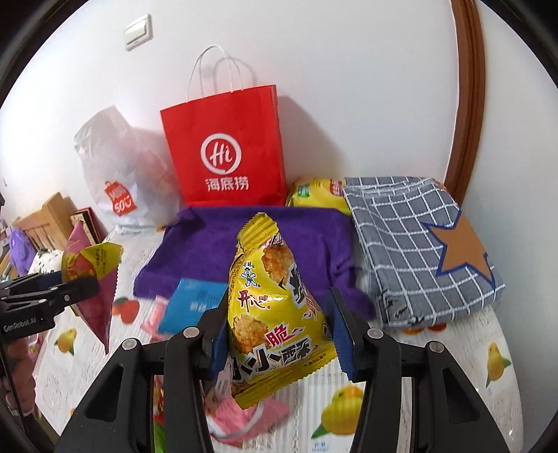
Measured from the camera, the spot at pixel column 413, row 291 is 0.25 metres away.
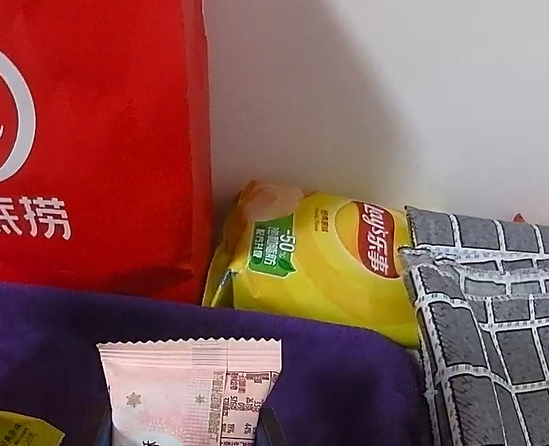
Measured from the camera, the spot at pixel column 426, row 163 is 0.32 metres away.
